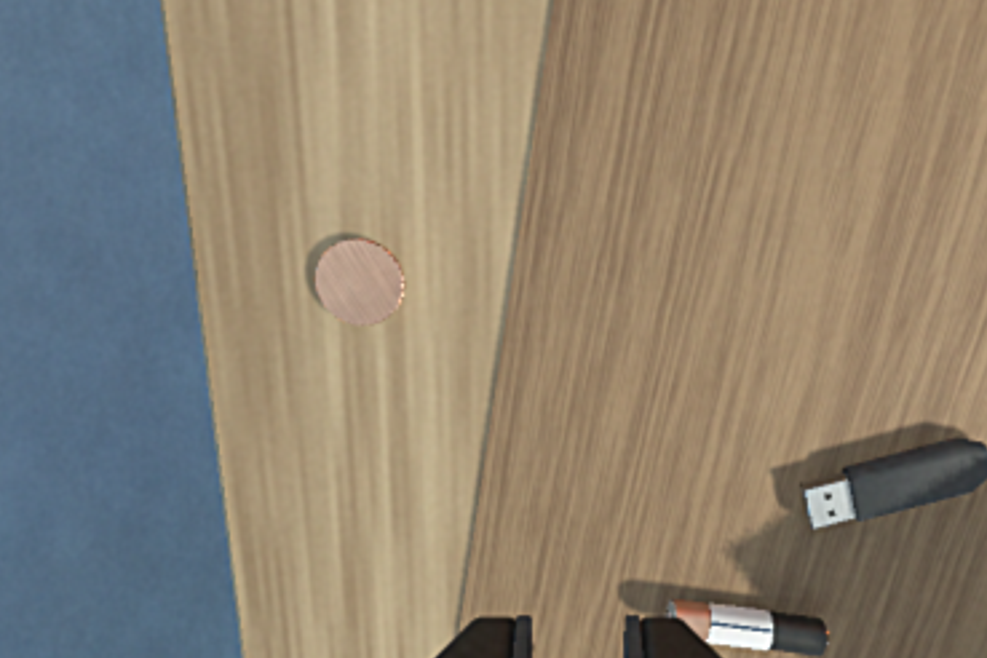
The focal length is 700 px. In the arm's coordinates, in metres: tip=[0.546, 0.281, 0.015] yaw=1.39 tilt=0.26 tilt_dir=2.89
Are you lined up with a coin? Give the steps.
Coin: pixel (359, 282)
Where the gripper would land: (571, 409)
Gap right in the picture: about -0.052 m
Gap up in the picture: about 0.035 m
Picture right, in the arm's axes = (cos(yaw), sin(yaw)) = (cos(1.39), sin(1.39)) = (0.180, 0.984)
Picture up, in the arm's axes = (-sin(yaw), cos(yaw)) = (-0.984, 0.180)
Move = gap right * picture right + gap up * picture up = -0.052 * (0.180, 0.984) + 0.035 * (-0.984, 0.180) = (-0.044, -0.045) m
Goal = tip + move = (0.546, 0.281) + (-0.044, -0.045) = (0.502, 0.236) m
Length of the move = sqrt((-0.044)^2 + (-0.045)^2) = 0.063 m
Lined up (within 0.02 m)? 0.063 >= 0.02, so no
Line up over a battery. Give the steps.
Battery: pixel (752, 627)
Where the gripper would land: (571, 409)
Gap right in the picture: about 0.050 m
Gap up in the picture: about -0.061 m
Picture right, in the arm's axes = (cos(yaw), sin(yaw)) = (cos(1.39), sin(1.39)) = (0.180, 0.984)
Picture up, in the arm's axes = (-sin(yaw), cos(yaw)) = (-0.984, 0.180)
Move = gap right * picture right + gap up * picture up = 0.050 * (0.180, 0.984) + (-0.061) * (-0.984, 0.180) = (0.069, 0.038) m
Goal = tip + move = (0.546, 0.281) + (0.069, 0.038) = (0.615, 0.319) m
Length of the move = sqrt(0.069^2 + 0.038^2) = 0.079 m
Lined up before moving (within 0.02 m)? 0.079 >= 0.02, so no
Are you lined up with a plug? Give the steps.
Plug: pixel (897, 482)
Where the gripper would land: (571, 409)
Gap right in the picture: about 0.086 m
Gap up in the picture: about -0.018 m
Picture right, in the arm's axes = (cos(yaw), sin(yaw)) = (cos(1.39), sin(1.39)) = (0.180, 0.984)
Picture up, in the arm's axes = (-sin(yaw), cos(yaw)) = (-0.984, 0.180)
Move = gap right * picture right + gap up * picture up = 0.086 * (0.180, 0.984) + (-0.018) * (-0.984, 0.180) = (0.033, 0.081) m
Goal = tip + move = (0.546, 0.281) + (0.033, 0.081) = (0.579, 0.362) m
Length of the move = sqrt(0.033^2 + 0.081^2) = 0.087 m
Lined up (within 0.02 m)? 0.087 >= 0.02, so no
